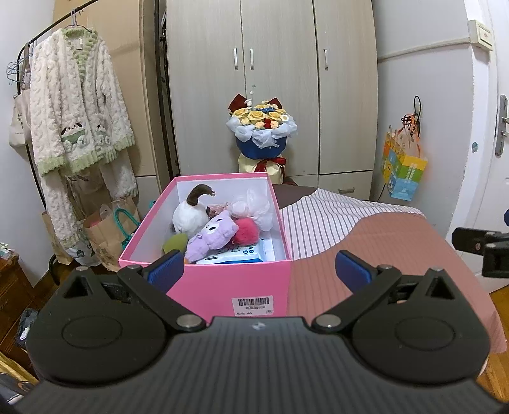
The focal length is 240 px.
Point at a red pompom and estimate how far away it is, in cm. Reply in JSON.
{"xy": [248, 233], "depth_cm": 40.1}
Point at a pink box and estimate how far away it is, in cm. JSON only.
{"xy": [207, 289], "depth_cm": 25.6}
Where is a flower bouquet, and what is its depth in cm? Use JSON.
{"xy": [262, 128], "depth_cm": 82.9}
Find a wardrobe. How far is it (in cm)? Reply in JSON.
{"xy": [310, 53], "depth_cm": 95.6}
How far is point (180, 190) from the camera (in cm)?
50.5
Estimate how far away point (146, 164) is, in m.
1.22
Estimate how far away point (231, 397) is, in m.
0.04
